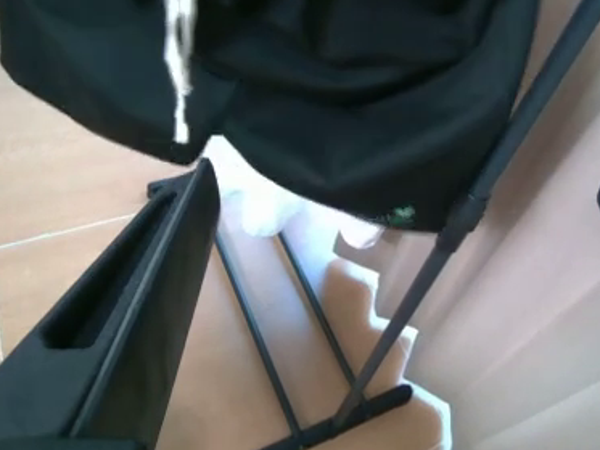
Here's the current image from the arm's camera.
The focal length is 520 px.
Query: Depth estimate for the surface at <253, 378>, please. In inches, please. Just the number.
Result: 48.6
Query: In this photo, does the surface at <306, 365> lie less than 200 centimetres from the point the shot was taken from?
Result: Yes
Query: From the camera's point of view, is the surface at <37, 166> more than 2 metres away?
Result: No
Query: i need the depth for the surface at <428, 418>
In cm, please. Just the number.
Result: 122.0
